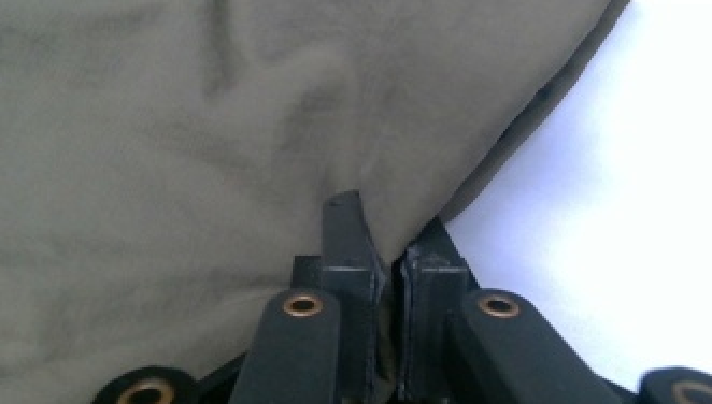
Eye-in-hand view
How far is the surface at 35,284 from me, looking through this camera in millimeters? A rough figure will do. Format: JSON
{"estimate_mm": 110}
Okay, the surface at 151,87 versus the surface at 356,261: which one's closer to the camera? Format: JSON
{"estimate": "surface at 356,261"}
How far is the surface at 420,237 from me, looking through this camera in millimeters? A rough figure will do. Format: JSON
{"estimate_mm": 88}
